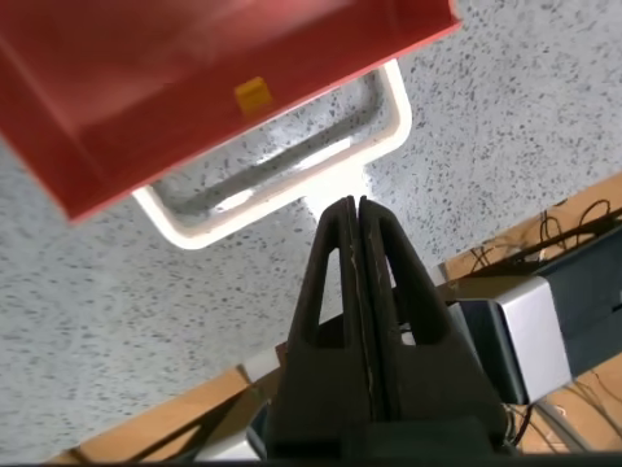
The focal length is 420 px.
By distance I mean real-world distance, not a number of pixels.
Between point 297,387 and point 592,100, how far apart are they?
0.32 meters

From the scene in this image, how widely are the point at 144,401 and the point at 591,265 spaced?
1.331 ft

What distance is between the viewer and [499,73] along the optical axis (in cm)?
26.3

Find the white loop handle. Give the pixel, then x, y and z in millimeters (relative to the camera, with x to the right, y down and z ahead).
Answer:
(290,182), at (-11, -29, 236)

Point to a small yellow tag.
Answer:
(252, 94)

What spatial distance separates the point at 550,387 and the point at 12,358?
0.47 meters

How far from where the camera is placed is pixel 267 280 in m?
0.28

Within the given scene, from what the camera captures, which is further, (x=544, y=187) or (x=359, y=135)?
(x=544, y=187)

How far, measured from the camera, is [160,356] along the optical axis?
0.29 metres

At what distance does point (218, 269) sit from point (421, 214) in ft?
0.47

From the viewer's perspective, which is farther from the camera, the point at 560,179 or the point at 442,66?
the point at 560,179

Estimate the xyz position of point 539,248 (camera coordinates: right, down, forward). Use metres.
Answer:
(0.234, 0.015, 0.420)

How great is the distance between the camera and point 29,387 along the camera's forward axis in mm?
276

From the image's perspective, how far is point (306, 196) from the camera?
26.7cm

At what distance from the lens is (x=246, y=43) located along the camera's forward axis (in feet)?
0.73

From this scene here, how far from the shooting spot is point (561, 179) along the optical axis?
1.011ft

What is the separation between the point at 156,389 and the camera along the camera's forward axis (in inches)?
11.82

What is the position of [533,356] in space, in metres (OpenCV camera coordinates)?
(0.219, 0.121, 0.405)
